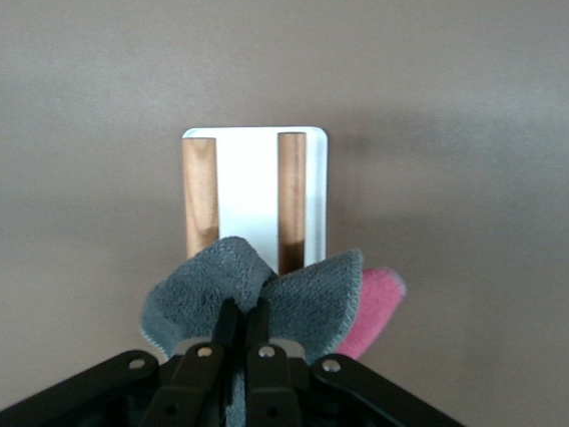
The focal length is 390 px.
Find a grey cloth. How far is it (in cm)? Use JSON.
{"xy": [314, 301], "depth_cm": 16.4}
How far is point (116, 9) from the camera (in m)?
0.275
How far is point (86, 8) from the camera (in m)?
0.275
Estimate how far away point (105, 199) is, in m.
0.302
